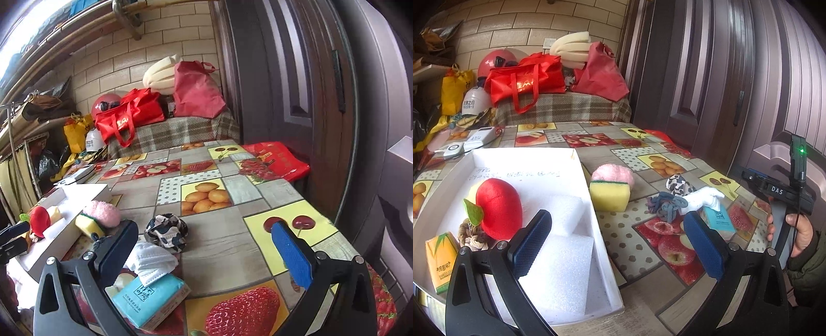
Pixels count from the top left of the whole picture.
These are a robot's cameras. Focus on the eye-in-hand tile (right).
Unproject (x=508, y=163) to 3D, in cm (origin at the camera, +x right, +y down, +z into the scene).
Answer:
(-22.8, -1.2, 27.7)

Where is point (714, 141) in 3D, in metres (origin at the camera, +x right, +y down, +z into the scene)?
(0.402, -0.112, 0.560)

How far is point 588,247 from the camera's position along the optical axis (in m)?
0.146

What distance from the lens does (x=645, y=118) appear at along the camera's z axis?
966mm

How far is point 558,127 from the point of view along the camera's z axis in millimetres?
578

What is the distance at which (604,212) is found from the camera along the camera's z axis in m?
0.238

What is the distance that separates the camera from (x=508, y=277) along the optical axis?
43 mm

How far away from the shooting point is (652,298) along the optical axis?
125 mm

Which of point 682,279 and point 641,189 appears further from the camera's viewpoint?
point 641,189

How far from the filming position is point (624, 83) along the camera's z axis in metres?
0.776

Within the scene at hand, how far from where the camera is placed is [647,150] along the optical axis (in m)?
0.505

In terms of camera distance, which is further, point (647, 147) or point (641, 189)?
point (647, 147)

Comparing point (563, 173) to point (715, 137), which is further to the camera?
point (715, 137)

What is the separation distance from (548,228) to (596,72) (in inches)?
32.31

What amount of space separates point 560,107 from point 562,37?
1.362 ft

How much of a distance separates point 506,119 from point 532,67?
10.89 inches

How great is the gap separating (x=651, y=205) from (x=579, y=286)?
0.163 m
